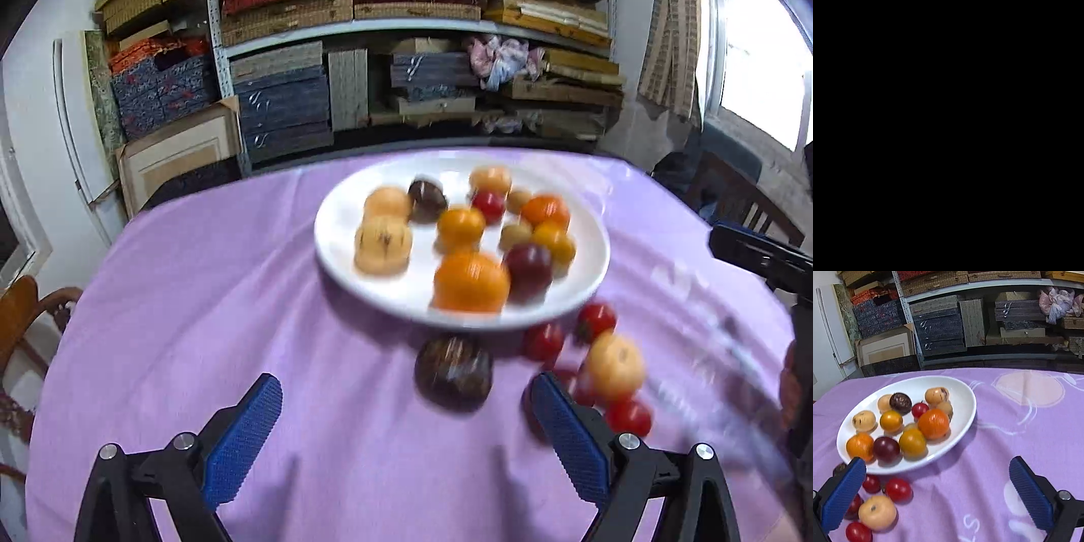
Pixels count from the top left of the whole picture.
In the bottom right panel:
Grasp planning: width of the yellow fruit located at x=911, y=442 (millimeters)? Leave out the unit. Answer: 36
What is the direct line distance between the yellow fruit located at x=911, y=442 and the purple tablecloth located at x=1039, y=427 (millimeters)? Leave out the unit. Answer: 190
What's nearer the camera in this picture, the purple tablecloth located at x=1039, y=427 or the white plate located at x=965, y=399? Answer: purple tablecloth
